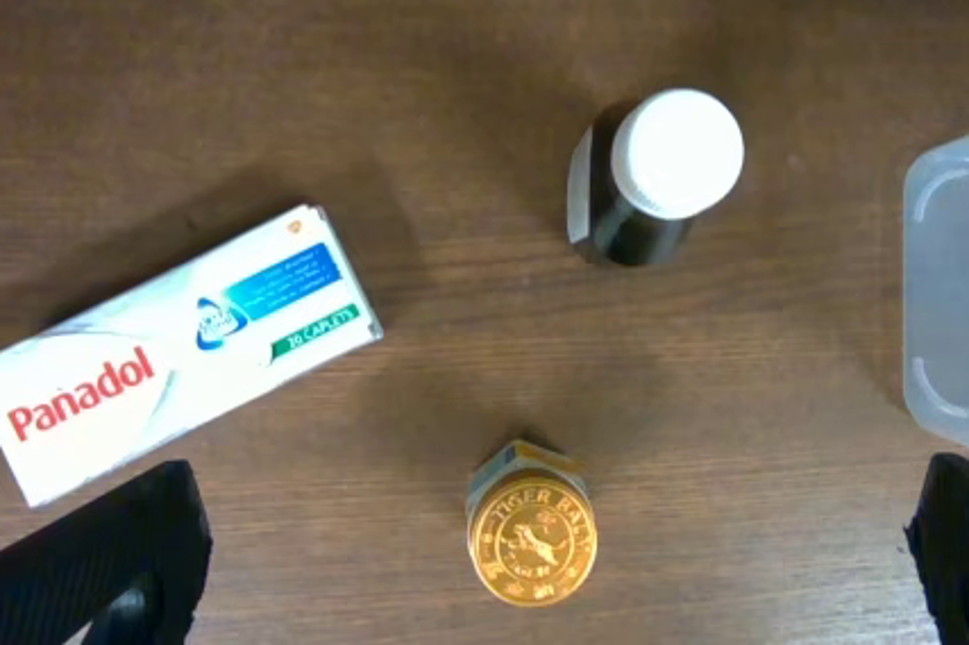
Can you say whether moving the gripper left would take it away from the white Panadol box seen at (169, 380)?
no
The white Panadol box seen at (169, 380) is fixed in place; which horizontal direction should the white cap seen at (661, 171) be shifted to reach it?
left
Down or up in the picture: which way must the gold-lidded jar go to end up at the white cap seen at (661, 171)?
up
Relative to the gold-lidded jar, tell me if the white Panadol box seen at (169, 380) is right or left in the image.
left
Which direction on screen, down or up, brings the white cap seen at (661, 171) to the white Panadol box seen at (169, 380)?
down
